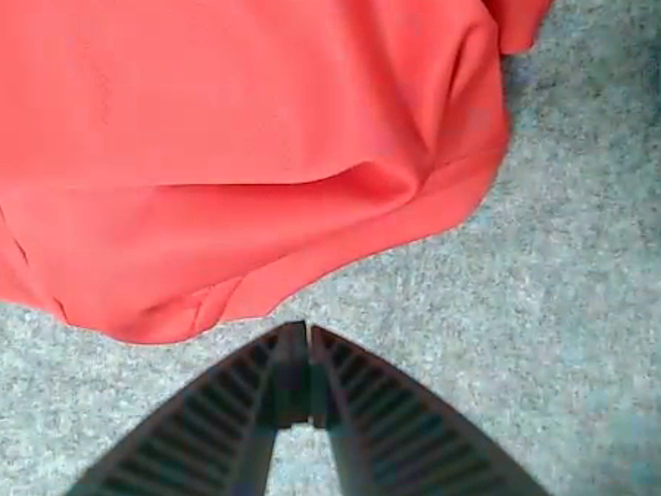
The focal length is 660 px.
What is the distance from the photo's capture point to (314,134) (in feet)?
0.609

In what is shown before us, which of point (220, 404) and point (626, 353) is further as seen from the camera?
point (626, 353)

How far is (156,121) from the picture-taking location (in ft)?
0.632

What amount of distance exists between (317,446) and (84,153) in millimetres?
143

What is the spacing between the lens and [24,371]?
11.26 inches

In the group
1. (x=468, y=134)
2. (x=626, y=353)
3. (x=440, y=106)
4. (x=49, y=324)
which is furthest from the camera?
(x=49, y=324)

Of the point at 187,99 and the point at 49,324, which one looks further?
the point at 49,324

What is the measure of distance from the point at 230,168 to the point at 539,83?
0.377 feet

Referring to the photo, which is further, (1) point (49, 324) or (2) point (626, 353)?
(1) point (49, 324)

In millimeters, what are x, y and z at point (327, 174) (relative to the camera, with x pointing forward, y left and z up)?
(188, 1, 21)

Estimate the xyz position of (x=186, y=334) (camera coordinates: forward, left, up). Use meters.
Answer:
(0.259, 0.056, -0.033)

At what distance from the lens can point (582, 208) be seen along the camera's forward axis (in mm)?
234

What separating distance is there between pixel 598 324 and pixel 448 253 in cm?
5.9

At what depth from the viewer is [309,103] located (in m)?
0.184

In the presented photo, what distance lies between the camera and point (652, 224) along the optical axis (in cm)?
23.1

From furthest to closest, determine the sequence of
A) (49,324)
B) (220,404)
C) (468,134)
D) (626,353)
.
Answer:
1. (49,324)
2. (626,353)
3. (468,134)
4. (220,404)

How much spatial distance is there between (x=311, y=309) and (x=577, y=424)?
0.107 m

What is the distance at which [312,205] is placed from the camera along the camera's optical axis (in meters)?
0.197

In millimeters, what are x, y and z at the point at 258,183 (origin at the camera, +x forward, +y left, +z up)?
(194, 21, 19)

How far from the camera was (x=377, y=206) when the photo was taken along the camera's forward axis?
7.63 inches

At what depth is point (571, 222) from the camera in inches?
9.28

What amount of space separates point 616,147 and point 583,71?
0.029 meters

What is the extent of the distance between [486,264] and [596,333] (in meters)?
0.046
